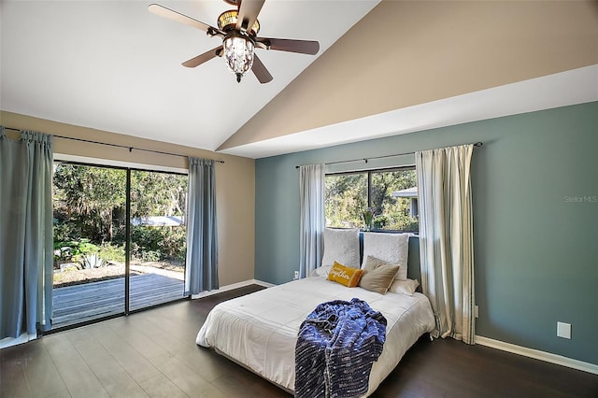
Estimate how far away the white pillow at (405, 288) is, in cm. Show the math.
Edges: (391, 284), (417, 288)
Physical size: about 30.2 cm
Size in the image = sqrt((417 - 391)^2 + (288 - 284)^2) = 26 px
Focal length: about 280 px
Distance from the camera = focal length * physical size / size in the image = 280 * 30.2 / 26 = 325.2 cm
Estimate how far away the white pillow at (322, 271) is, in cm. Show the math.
Edges: (310, 275), (332, 266)
Physical size: about 34.0 cm
Size in the image = sqrt((332 - 310)^2 + (275 - 266)^2) = 24 px
Distance from the camera = focal length * physical size / size in the image = 280 * 34.0 / 24 = 396.7 cm
